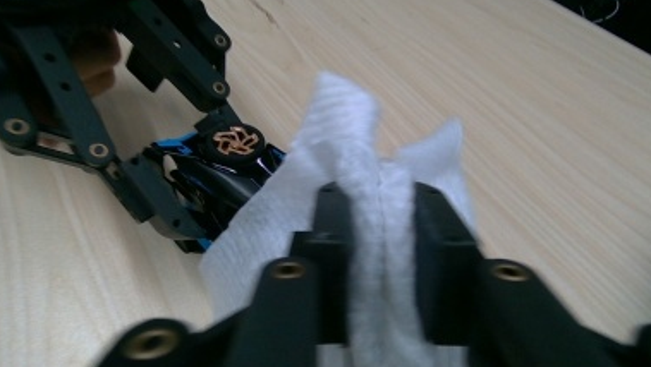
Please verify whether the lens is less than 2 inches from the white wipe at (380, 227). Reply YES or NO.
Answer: NO
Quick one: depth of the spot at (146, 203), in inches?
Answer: 5.5 inches
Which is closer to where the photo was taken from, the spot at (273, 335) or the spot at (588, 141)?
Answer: the spot at (273, 335)
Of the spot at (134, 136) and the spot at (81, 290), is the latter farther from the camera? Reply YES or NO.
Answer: NO
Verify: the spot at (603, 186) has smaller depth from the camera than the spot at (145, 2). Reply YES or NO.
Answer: NO
